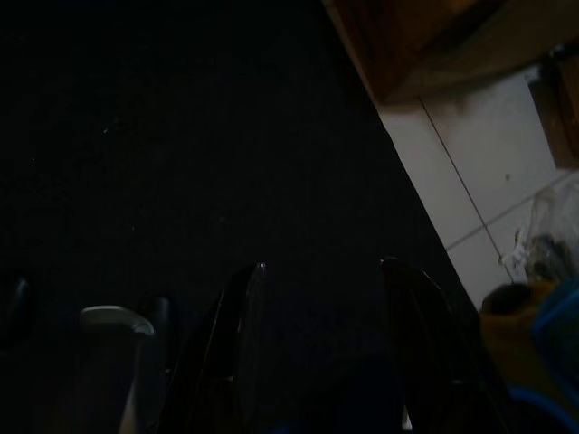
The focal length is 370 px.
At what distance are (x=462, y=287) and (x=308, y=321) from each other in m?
0.326

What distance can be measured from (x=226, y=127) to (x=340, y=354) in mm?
464

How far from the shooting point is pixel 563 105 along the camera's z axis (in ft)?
2.969

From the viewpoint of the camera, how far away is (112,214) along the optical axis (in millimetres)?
599

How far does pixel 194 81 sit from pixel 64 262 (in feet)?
1.232

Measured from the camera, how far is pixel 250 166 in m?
0.655

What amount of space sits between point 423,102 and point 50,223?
782 mm

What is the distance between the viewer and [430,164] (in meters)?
0.811

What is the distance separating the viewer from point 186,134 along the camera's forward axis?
24.96 inches

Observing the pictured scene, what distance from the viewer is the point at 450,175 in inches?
32.56

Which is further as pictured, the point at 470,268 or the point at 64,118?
the point at 470,268

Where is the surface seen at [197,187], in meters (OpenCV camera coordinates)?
(-0.160, -0.044, 0.635)

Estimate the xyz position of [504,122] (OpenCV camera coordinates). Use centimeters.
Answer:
(54.4, -22.8, 90.1)

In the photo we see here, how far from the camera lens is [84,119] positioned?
1.965 feet

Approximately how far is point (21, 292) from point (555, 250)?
1146 mm

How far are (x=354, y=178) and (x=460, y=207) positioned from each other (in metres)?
0.295

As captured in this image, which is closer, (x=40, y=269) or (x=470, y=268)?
(x=40, y=269)

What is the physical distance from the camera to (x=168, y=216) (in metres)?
0.623

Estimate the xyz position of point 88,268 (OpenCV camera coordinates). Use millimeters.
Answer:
(-324, 89, 581)

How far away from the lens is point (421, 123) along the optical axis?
0.818m
